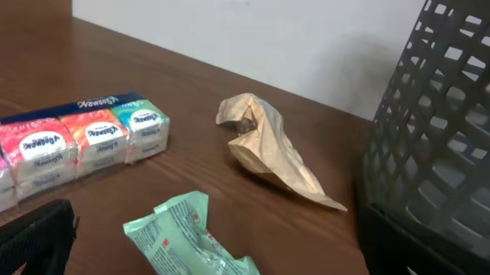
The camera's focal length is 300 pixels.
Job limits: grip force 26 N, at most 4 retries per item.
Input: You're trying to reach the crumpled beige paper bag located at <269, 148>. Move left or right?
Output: right
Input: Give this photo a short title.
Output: Packaging on a brown table
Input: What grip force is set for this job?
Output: 26 N
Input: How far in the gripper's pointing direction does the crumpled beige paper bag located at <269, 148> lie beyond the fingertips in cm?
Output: 22.8
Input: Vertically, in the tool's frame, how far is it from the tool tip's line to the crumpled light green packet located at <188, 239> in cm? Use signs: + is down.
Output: 11.6
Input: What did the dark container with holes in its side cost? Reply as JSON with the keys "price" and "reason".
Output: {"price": null, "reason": "The photo doesn't show what it cost."}
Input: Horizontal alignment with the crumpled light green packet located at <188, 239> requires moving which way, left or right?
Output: left
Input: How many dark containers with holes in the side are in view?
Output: There is one.
